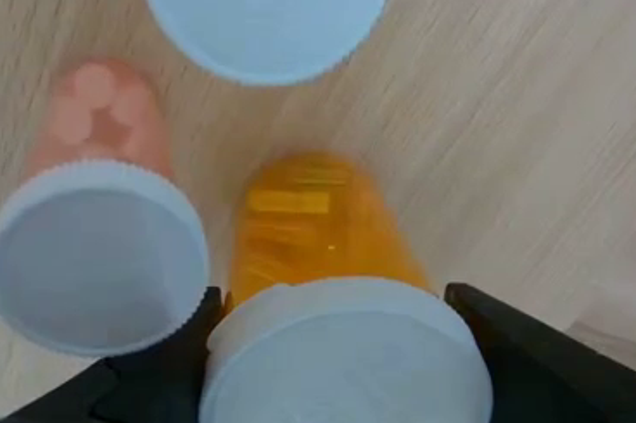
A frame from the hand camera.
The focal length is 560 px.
### Work out whether, in its camera frame, the gripper shifts up or down to point straight at the pink bottle at pixel 95,195.
up

### The pink bottle at pixel 95,195 — depth in cm? Number only.
6.1

### Tell me which way, left or right, the TCP should go for the pink bottle at pixel 95,195.
left

